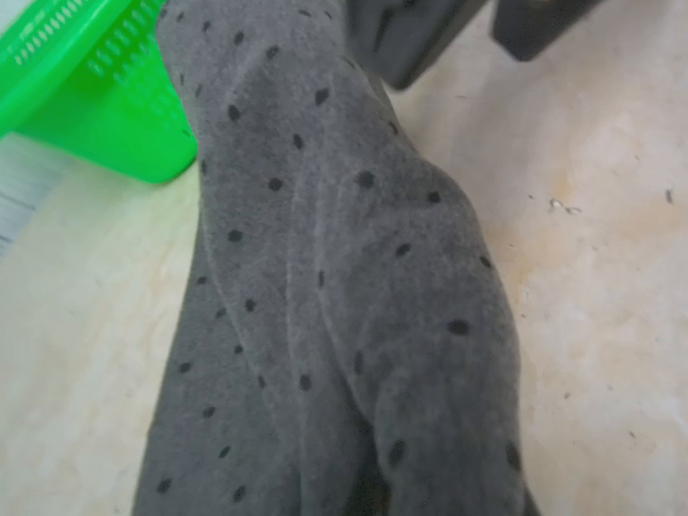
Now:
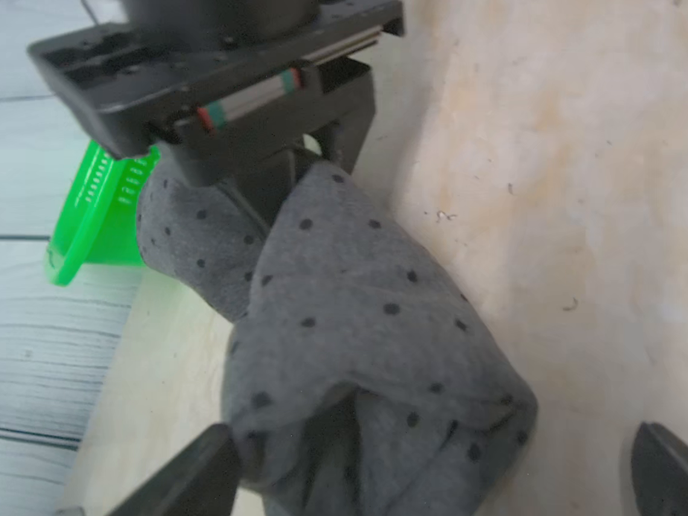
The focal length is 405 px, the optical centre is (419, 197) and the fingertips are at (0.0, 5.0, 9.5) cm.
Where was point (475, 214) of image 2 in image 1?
[611, 215]
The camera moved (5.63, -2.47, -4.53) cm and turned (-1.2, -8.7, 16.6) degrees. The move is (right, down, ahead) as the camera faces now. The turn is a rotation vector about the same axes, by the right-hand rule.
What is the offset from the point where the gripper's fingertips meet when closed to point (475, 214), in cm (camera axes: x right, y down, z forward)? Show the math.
Match in image 1: (611, 215)
Lens distortion: small
Corrected for the turn = (611, 215) rotated by (1.2, 8.7, -16.6) degrees = (688, 138)
Disparity in x = 688 - 475 = 213 px
Pixels from centre = 688 - 419 = 269 px
Depth = (focal length * move right - pixels from centre * move ahead) / disparity = (405 * 5.63 - 269 * (-4.53)) / 213 = (2280.15 - (-1218.57)) / 213 = 3498.72 / 213 = 16.4 cm
Right of the camera = (x - centre x) * depth / focal length = (475 - 419) * 16.4 / 405 = 2.3 cm
Down from the camera = (y - centre y) * depth / focal length = (214 - 197) * 16.4 / 405 = 0.7 cm
From the fingertips = (right, down, depth) - fingertips = (2.3, 0.7, 16.4) - (0.0, 5.0, 9.5) = (2.3, -4.3, 6.9) cm
Would closing now pinch that exact spot? no
